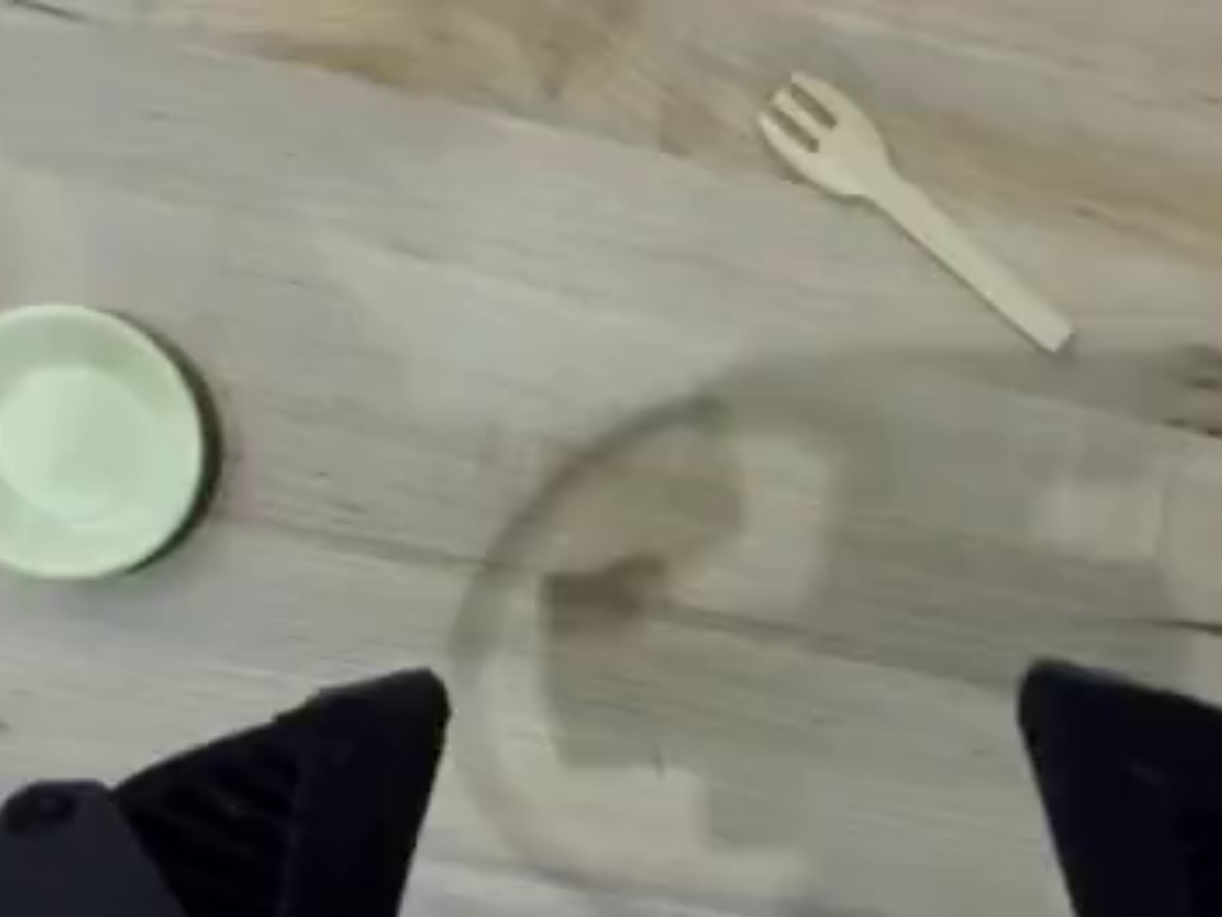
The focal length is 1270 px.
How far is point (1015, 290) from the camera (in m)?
0.383
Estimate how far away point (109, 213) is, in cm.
37.3
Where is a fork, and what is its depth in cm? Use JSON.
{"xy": [821, 133], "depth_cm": 37.4}
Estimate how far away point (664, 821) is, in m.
0.403
